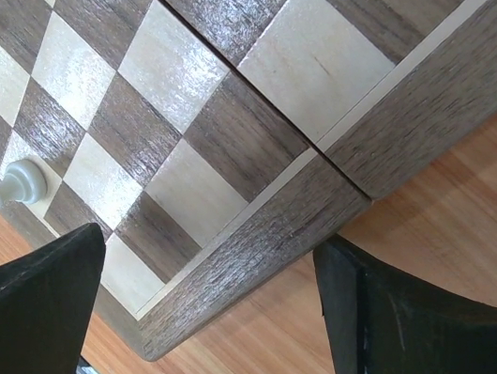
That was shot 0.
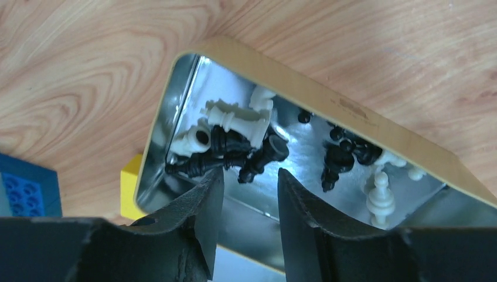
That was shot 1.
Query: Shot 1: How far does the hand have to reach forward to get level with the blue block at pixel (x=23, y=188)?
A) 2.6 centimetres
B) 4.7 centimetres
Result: A)
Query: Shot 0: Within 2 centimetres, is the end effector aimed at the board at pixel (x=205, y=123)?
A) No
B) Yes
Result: A)
